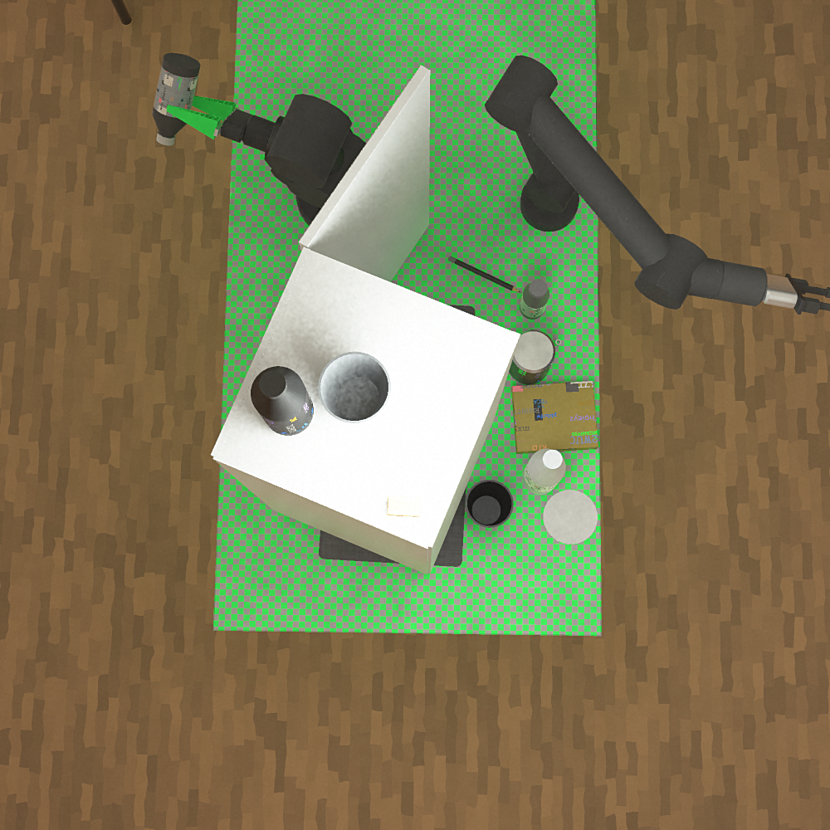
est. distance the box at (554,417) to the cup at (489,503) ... 0.19 metres.
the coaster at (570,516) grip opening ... 0.09 metres.
